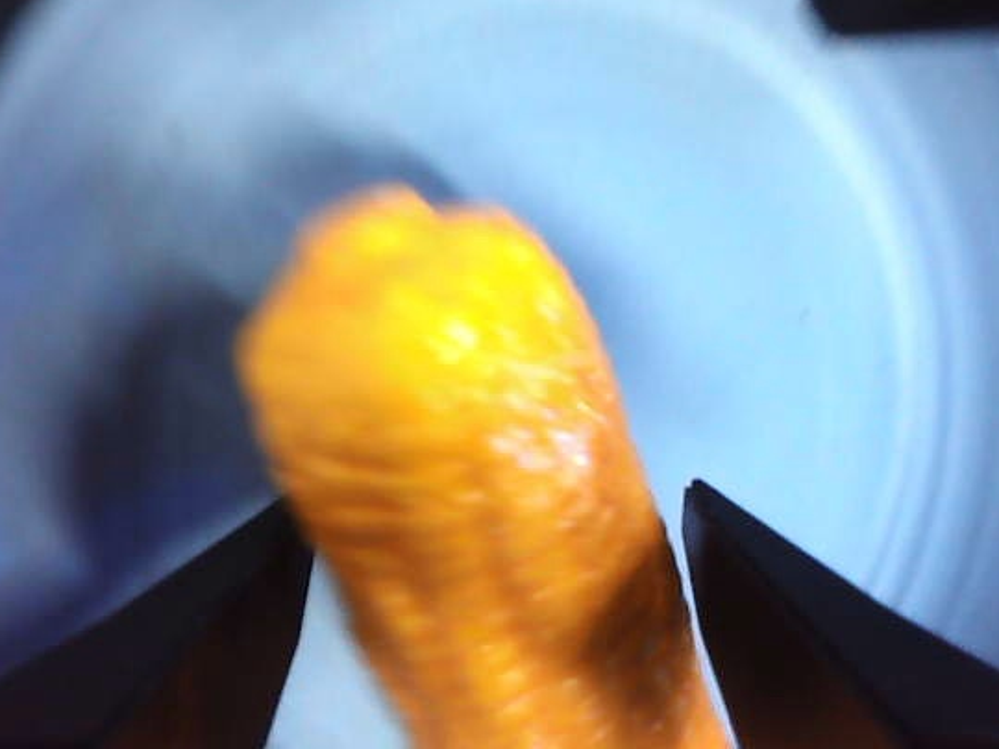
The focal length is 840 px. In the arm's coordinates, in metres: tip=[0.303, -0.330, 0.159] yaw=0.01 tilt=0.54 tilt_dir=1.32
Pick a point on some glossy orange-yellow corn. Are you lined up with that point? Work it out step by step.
Glossy orange-yellow corn: at (450, 454)
Spot straight below the gripper: (509, 507)
Gap right in the picture ~ -0.010 m
Gap up in the picture ~ 0.008 m
Picture right, in the arm's axes = (cos(yaw), sin(yaw)) = (cos(0.01), sin(0.01)) = (1.000, 0.010)
Picture up, in the arm's axes = (-sin(yaw), cos(yaw)) = (-0.010, 1.000)
Move = gap right * picture right + gap up * picture up = -0.010 * (1.000, 0.010) + 0.008 * (-0.010, 1.000) = (-0.010, 0.008) m
Target = tip + move = (0.303, -0.330) + (-0.010, 0.008) = (0.293, -0.322) m
Length of the move = sqrt((-0.010)**2 + 0.008**2) = 0.013 m
Lined up (within 0.02 m)? 0.013 < 0.02, so yes
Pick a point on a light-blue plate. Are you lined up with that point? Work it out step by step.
Light-blue plate: at (822, 269)
Spot straight below the gripper: (509, 507)
Gap right in the picture ~ 0.084 m
Gap up in the picture ~ 0.049 m
Picture right, in the arm's axes = (cos(yaw), sin(yaw)) = (cos(0.01), sin(0.01)) = (1.000, 0.010)
Picture up, in the arm's axes = (-sin(yaw), cos(yaw)) = (-0.010, 1.000)
Move = gap right * picture right + gap up * picture up = 0.084 * (1.000, 0.010) + 0.049 * (-0.010, 1.000) = (0.084, 0.050) m
Target = tip + move = (0.303, -0.330) + (0.084, 0.050) = (0.387, -0.280) m
Length of the move = sqrt(0.084**2 + 0.050**2) = 0.098 m
Lined up (within 0.02 m)? 0.098 >= 0.02, so no
